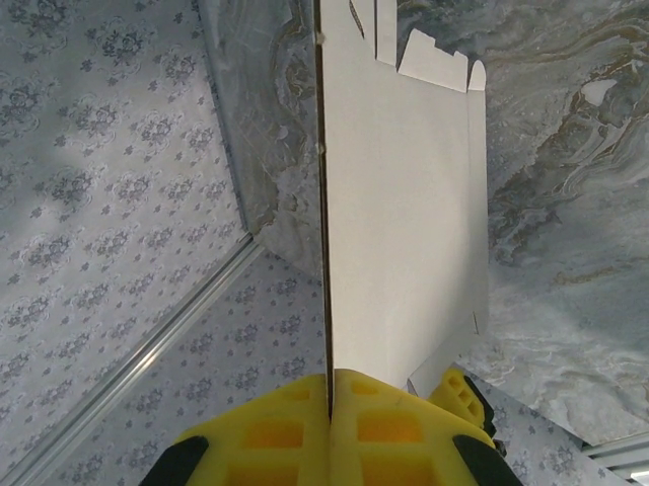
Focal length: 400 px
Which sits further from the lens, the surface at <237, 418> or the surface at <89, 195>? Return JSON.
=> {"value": "surface at <89, 195>"}
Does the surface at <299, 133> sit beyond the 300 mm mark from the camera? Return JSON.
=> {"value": true}
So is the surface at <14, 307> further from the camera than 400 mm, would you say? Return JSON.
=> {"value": true}
